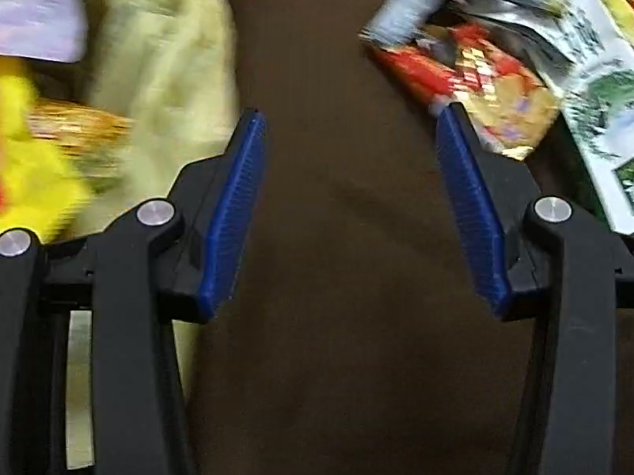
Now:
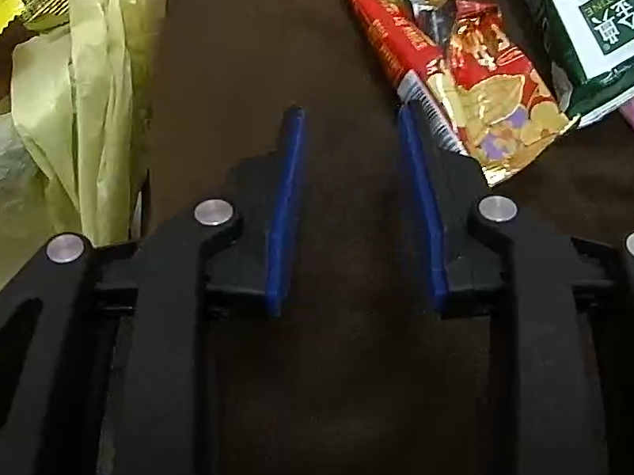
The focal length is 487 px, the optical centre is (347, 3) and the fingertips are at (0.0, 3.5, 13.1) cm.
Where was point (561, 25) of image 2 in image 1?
[594, 189]
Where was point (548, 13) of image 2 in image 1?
[583, 177]
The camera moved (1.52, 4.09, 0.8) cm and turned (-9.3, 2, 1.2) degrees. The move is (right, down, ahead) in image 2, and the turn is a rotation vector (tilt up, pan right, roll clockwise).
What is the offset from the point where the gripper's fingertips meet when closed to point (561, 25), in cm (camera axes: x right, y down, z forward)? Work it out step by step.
Same point in image 1: (594, 189)
Lens distortion: too large to triangulate
Depth ≈ 19.7 cm
Right of the camera ≈ 9.3 cm
Down from the camera ≈ 1.0 cm
Offset = (right, down, depth) - fingertips = (9.3, 1.0, 19.7) - (0.0, 3.5, 13.1) = (9.3, -2.5, 6.6) cm
Between the fingers? no
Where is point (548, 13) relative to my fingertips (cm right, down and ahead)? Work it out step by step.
Same point in image 1: (583, 177)
Lens distortion: too large to triangulate
Depth ≈ 20.2 cm
Right of the camera ≈ 8.9 cm
Down from the camera ≈ 0.4 cm
Offset = (right, down, depth) - fingertips = (8.9, 0.4, 20.2) - (0.0, 3.5, 13.1) = (8.9, -3.1, 7.1) cm
Between the fingers? no
